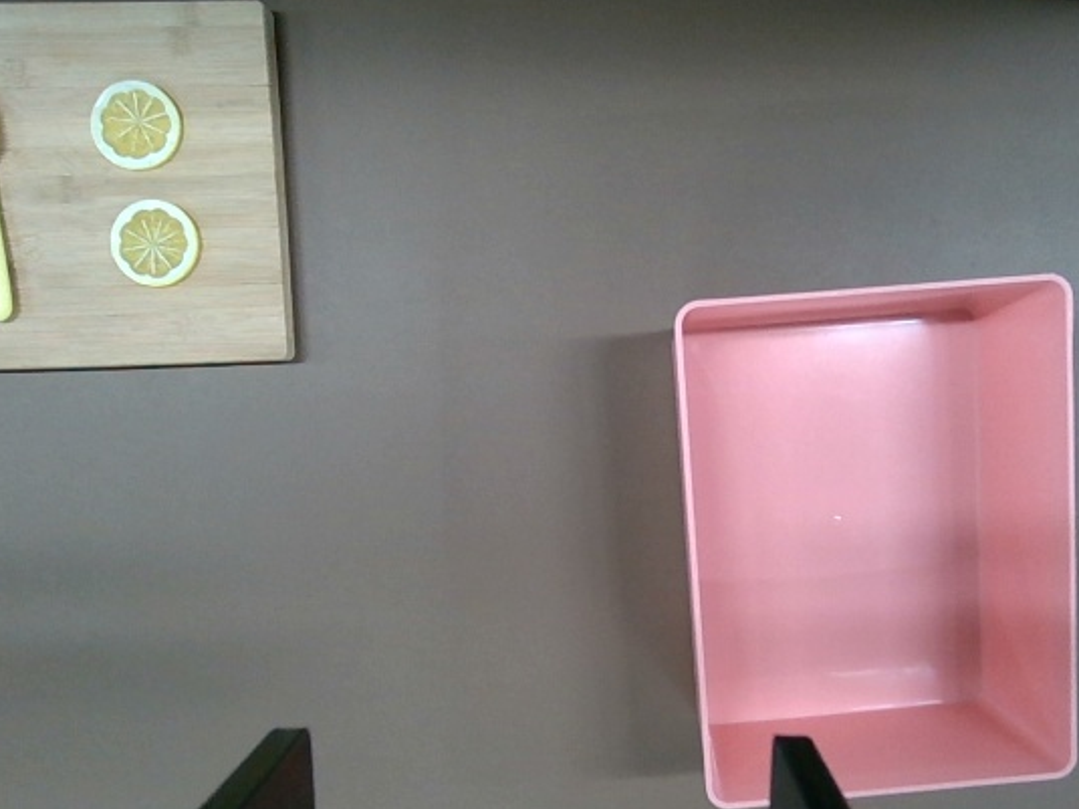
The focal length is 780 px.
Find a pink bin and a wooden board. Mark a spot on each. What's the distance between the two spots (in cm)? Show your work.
Pink bin: pixel (880, 432), depth ~ 57.6 cm
Wooden board: pixel (45, 57), depth ~ 52.6 cm
Offset in the image plane ~ 63.7 cm
Depth offset = 57.6 - 52.6 = 5.0 cm
Distance = sqrt(offset in the image plane**2 + depth offset**2) = sqrt(63.7**2 + 5.0**2) = 63.9 cm
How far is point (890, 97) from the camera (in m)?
0.55
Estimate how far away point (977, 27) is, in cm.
54.9
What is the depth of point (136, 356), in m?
0.55
